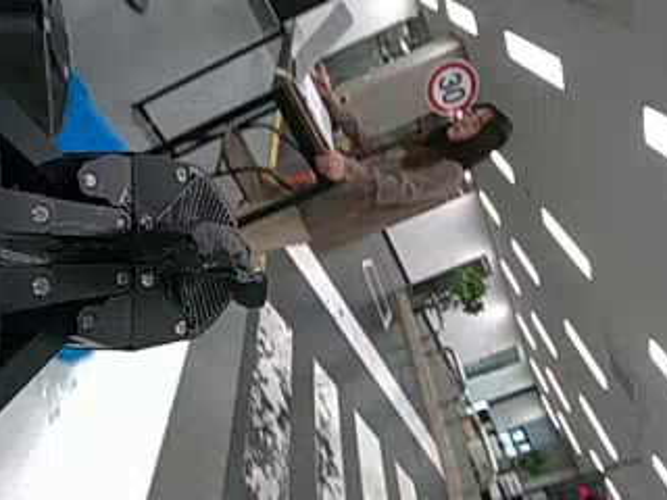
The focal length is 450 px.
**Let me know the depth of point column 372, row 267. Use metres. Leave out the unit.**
7.80

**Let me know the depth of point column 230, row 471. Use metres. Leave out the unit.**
1.95

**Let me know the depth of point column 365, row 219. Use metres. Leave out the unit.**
1.89

